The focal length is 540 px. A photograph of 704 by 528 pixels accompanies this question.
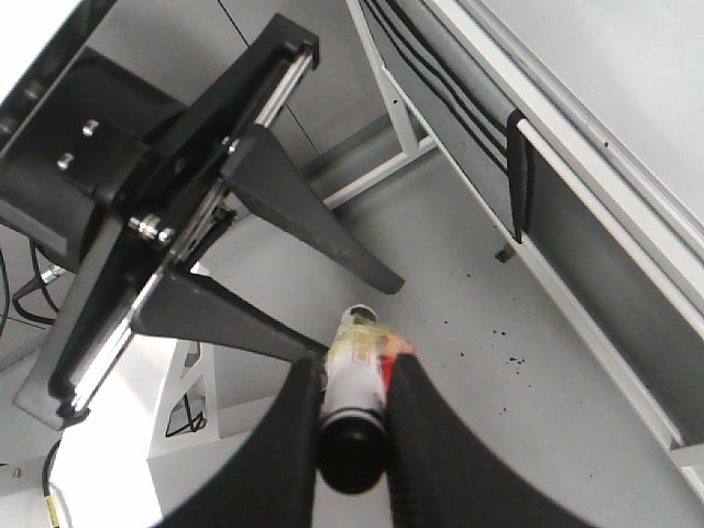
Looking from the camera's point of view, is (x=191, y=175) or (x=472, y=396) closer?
(x=191, y=175)

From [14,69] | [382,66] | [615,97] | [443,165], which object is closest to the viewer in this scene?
[14,69]

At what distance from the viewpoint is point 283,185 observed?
0.176 m

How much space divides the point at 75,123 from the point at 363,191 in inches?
48.63

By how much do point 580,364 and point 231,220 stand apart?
103.8 centimetres

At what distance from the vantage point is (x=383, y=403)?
0.346 ft

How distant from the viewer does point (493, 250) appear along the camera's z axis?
1225 millimetres

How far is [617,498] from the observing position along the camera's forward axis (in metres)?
0.974

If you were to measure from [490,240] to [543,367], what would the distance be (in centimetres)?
30.5

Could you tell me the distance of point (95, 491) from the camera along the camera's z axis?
54.7cm

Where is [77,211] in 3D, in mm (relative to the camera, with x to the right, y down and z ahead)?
(-81, -12, 158)

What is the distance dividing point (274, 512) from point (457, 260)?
47.36 inches

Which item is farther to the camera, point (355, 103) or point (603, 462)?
point (355, 103)

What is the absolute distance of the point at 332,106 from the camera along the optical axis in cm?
120.9

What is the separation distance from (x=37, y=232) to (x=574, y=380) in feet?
3.547

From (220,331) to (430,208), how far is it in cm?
116.8

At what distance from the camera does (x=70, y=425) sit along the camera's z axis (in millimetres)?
178

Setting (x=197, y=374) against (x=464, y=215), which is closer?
(x=197, y=374)

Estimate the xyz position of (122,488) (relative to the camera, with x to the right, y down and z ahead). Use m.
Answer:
(-0.232, 0.235, 0.539)

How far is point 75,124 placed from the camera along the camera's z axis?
158 millimetres

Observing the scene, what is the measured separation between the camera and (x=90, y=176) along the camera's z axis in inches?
6.03

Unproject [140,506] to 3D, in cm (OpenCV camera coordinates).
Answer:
(-21.0, 24.7, 52.9)

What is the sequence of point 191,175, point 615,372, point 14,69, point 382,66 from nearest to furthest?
point 14,69
point 191,175
point 615,372
point 382,66
